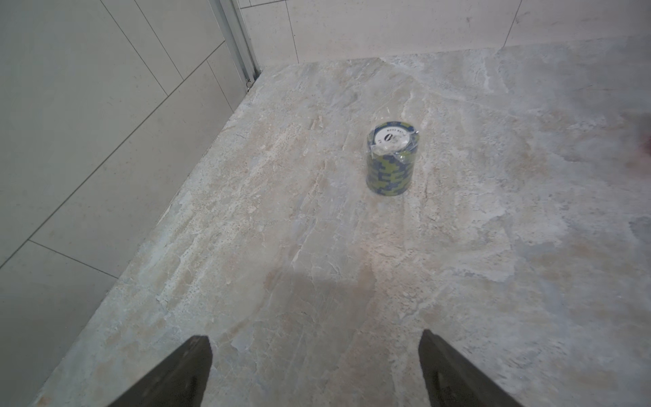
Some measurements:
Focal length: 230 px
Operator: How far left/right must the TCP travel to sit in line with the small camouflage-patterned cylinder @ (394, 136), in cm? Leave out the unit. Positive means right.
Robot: 6
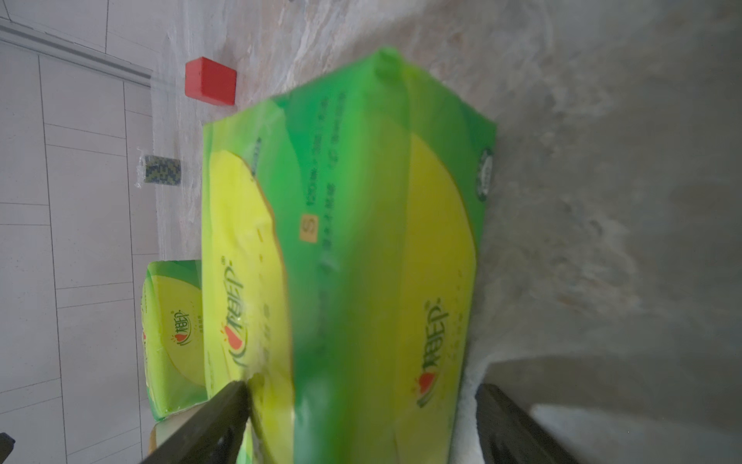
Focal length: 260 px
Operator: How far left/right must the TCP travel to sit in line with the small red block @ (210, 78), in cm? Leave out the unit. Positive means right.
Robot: -14
